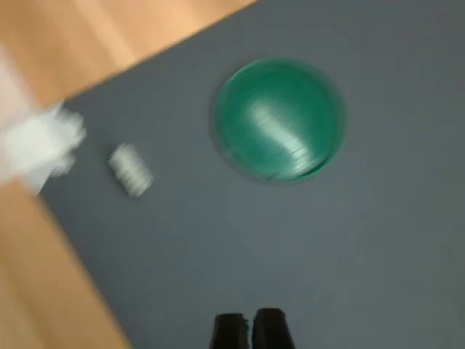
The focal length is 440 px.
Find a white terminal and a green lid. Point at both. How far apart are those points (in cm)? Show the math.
White terminal: at (130, 169), depth ≈ 27.0 cm
Green lid: at (277, 119), depth ≈ 30.5 cm
Gap across the image ≈ 10.0 cm
Depth gap = 30.5 − 27.0 = 3.5 cm
Distance = √(gap across the image² + depth gap²) = √(10.0² + 3.5²) = 10.6 cm
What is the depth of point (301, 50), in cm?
32.0
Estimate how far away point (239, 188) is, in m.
0.30
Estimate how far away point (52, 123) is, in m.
0.29
